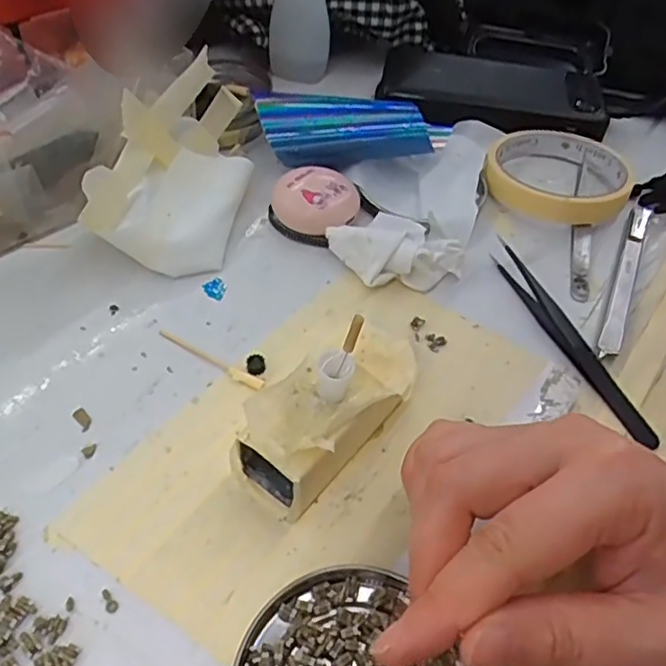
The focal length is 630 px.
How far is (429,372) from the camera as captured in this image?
296mm

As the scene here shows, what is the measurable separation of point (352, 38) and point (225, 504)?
0.39 m

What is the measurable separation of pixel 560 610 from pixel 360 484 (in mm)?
100

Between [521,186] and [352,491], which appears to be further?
[521,186]

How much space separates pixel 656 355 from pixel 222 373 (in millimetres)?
210

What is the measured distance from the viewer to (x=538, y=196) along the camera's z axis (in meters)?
0.36

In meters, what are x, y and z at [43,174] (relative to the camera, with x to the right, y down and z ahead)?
(-0.153, -0.084, 0.331)

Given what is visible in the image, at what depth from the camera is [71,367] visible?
0.932 feet

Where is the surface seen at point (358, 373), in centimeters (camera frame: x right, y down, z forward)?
(1.0, 1.6, 25.2)

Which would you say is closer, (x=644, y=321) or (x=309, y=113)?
(x=644, y=321)

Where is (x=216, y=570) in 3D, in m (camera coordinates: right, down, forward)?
(-0.043, 0.087, 0.230)

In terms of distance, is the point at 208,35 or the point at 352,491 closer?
the point at 352,491

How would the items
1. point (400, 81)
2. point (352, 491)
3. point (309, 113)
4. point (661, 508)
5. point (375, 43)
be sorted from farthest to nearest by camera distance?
point (375, 43) > point (400, 81) > point (309, 113) > point (352, 491) > point (661, 508)

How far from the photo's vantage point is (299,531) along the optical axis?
24.1 centimetres

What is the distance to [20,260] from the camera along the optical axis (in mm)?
327

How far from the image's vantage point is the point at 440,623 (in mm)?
165

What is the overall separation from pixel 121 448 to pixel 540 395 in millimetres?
189

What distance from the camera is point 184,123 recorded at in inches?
13.73

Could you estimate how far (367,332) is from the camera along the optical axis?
26.6 centimetres

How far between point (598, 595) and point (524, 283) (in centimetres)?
18.7

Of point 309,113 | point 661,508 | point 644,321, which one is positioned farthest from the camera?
point 309,113

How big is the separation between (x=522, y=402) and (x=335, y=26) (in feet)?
1.14

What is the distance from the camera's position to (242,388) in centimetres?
28.3
